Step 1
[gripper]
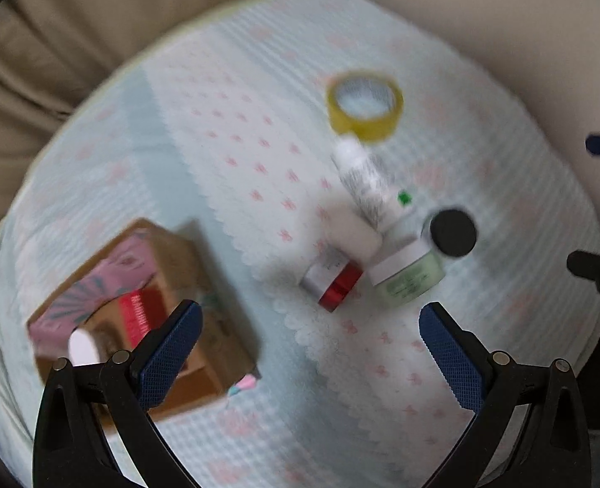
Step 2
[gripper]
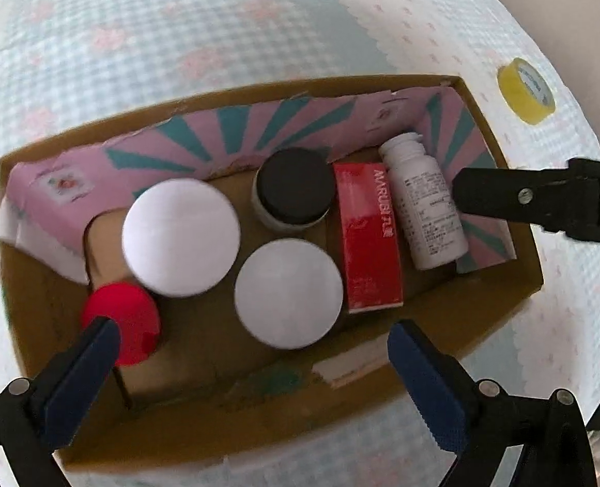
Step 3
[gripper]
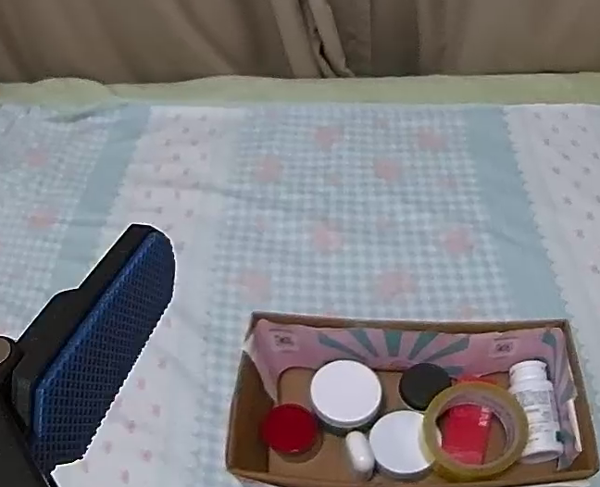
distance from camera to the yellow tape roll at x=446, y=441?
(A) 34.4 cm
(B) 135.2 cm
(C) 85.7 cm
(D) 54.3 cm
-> D
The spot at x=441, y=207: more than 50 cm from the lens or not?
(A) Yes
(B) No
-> A
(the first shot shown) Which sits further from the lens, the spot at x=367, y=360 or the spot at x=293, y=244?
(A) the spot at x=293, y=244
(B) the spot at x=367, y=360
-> A
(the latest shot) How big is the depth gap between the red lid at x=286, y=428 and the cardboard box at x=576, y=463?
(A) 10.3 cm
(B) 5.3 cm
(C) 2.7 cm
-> A
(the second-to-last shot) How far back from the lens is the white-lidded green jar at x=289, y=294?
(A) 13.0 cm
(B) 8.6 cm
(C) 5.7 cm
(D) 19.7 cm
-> D
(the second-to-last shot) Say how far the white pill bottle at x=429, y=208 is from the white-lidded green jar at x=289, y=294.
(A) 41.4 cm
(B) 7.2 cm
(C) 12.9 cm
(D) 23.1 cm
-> C
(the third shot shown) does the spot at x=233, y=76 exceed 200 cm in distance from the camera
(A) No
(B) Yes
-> A
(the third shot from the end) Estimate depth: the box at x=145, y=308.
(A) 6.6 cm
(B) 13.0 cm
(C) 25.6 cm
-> C
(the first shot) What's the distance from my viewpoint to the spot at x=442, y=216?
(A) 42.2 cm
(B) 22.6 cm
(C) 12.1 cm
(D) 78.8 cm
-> B
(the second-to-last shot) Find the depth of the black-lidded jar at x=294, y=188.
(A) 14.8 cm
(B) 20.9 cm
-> B
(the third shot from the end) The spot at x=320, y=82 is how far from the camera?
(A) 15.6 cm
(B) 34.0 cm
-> B
